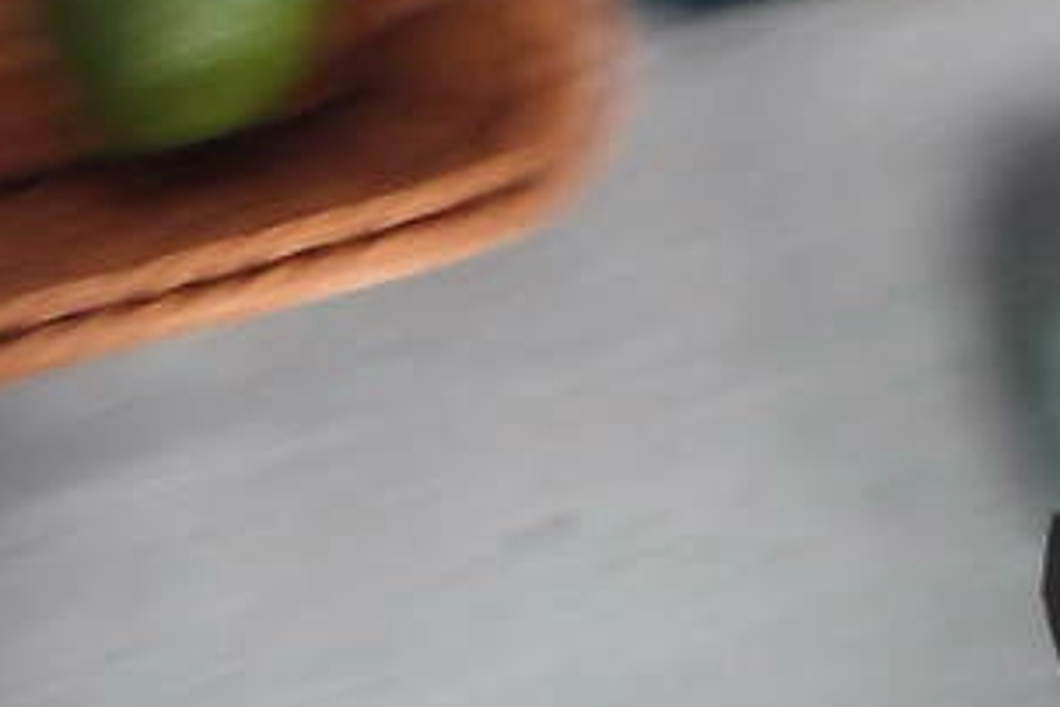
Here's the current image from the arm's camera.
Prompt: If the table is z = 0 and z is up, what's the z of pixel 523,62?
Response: It's 5.8 cm up.

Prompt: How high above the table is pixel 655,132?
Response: It's 0.0 cm up.

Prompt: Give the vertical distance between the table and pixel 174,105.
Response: Its height is 4.6 cm.

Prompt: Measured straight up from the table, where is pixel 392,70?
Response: Its height is 2.2 cm.

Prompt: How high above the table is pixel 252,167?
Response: It's 2.2 cm up.

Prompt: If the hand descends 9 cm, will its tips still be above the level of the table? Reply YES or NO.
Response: YES

